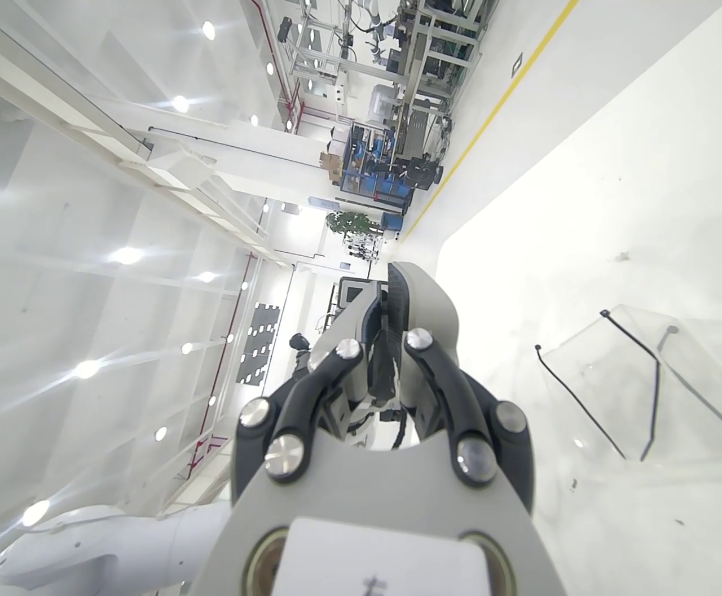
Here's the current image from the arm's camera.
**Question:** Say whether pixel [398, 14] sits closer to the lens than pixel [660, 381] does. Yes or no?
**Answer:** No.

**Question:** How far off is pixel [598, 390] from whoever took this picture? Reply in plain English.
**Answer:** Somewhere near 0.7 feet.

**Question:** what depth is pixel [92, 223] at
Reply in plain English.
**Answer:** I'd estimate 12.6 feet.

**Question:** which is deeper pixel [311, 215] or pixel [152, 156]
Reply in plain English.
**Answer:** Looks like pixel [311, 215].

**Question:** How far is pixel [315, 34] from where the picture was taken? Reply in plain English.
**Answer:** Looks like 12.3 feet.

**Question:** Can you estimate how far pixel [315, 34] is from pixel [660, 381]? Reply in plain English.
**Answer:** Estimated: 17.4 feet.

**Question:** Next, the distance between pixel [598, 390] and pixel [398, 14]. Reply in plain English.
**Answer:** Best guess: 14.9 feet.

